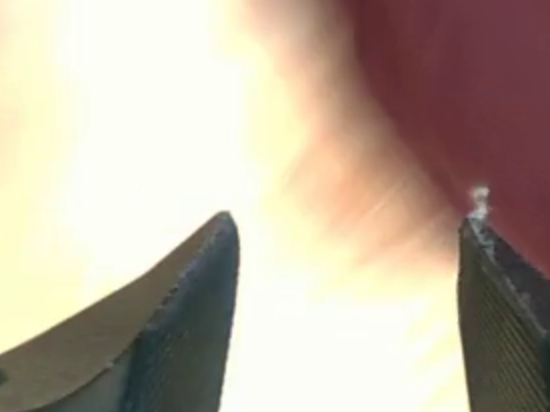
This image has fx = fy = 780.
Is the camera closer to point (51, 249) than to point (113, 301)? No.
Point (113, 301) and point (51, 249): distance in centimetres? Just the number. 14.2
Quick one: depth of point (83, 195) in centimetres? Just the number. 24.0
depth of point (289, 47)
(Unit: centimetres) Just the number. 26.0
what is distance of point (67, 147) to the camera
(Unit: centimetres) Just the number. 23.4
how far point (227, 159) from point (83, 195)
(Unit: centimetres) Just the number. 4.8
What's the z-distance of point (227, 159) from the camera in centimetres? Just the number. 26.1
